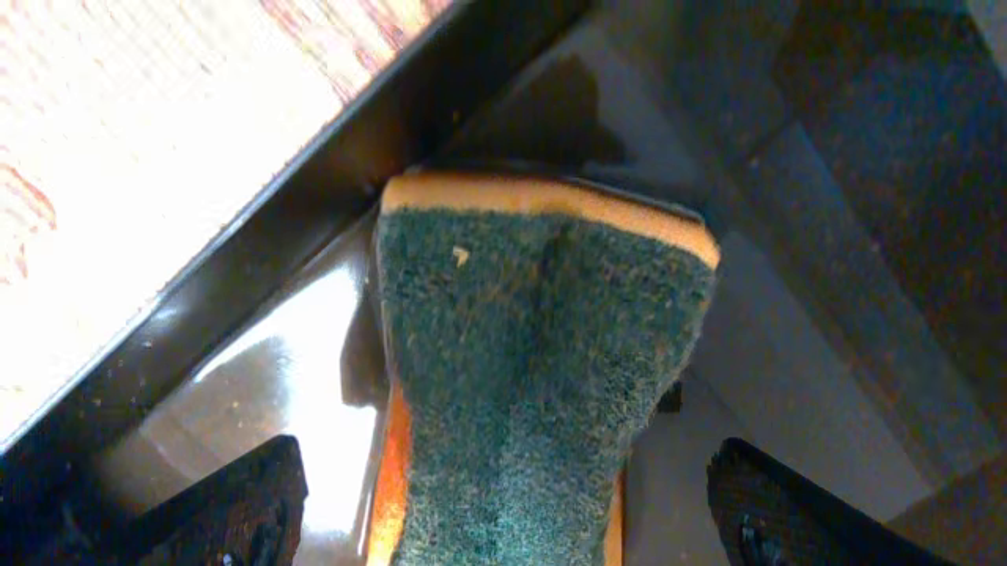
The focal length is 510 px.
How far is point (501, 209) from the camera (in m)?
0.074
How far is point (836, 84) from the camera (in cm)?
9.4
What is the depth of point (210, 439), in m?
0.116
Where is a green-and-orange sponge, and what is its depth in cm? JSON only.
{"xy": [535, 378], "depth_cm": 8.2}
